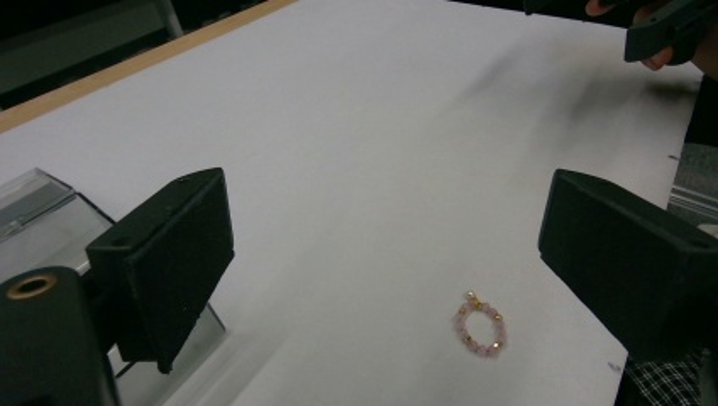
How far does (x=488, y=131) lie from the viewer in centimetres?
31.0

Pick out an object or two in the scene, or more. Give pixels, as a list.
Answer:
- ring [481,330]

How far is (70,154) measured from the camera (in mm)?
326

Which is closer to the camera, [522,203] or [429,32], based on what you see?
[522,203]

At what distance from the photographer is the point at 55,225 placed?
0.692 ft

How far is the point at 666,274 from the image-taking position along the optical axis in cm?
6.5

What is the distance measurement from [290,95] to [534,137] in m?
0.23

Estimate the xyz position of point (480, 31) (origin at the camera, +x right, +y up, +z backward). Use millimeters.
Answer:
(151, 215, -457)

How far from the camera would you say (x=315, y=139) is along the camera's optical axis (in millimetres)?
317

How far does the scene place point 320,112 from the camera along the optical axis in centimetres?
34.7

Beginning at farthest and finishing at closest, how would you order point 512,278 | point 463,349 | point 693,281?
point 512,278 → point 463,349 → point 693,281

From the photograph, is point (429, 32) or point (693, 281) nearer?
point (693, 281)

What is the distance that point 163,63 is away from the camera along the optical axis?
1.483 feet

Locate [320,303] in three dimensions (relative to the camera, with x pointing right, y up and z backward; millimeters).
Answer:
(-22, -57, -207)

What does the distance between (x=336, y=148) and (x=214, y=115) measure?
137 mm

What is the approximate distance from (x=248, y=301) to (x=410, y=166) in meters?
0.15

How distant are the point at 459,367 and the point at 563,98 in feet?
0.90

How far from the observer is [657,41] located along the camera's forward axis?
211 mm
